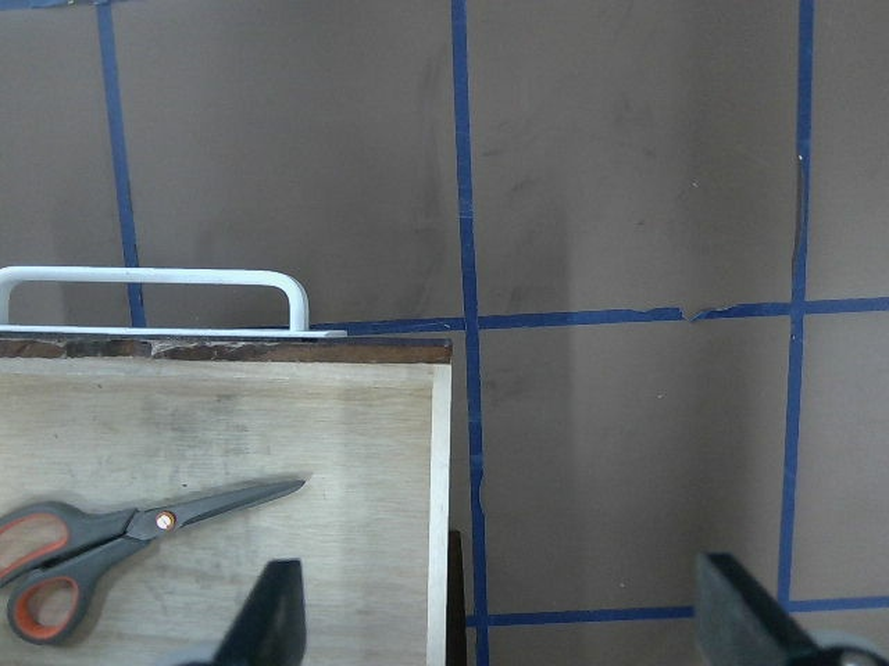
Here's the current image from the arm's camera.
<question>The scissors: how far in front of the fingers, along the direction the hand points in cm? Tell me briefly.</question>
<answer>About 18.5 cm along the axis.</answer>
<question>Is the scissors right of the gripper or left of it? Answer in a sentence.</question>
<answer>For the scissors, it's left.</answer>
